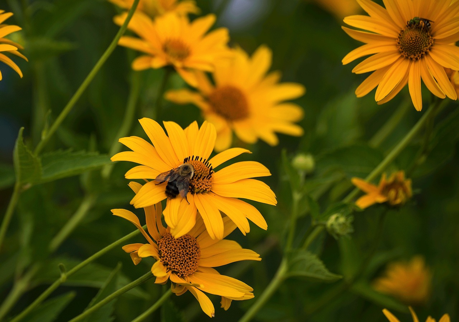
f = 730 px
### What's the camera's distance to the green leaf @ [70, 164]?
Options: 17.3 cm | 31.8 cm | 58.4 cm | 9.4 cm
31.8 cm

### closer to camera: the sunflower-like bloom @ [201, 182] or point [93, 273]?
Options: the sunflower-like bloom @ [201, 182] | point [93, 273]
the sunflower-like bloom @ [201, 182]

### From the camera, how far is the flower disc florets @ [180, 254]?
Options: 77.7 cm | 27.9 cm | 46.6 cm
27.9 cm

